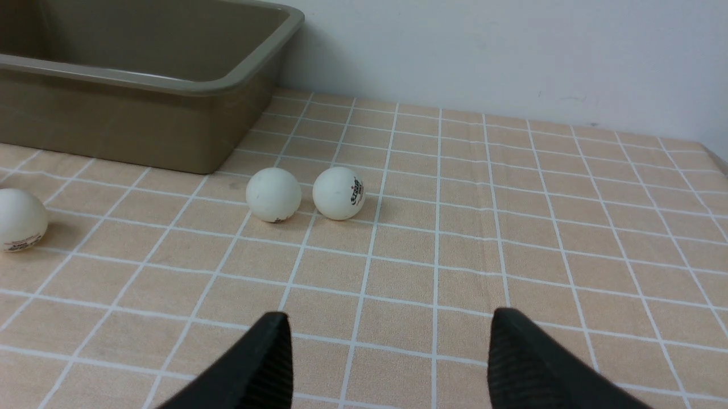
### I'm curious how wide the table tennis ball located at column 274, row 188 is.
1) 1.8 centimetres 2) 0.8 centimetres 3) 3.9 centimetres
3) 3.9 centimetres

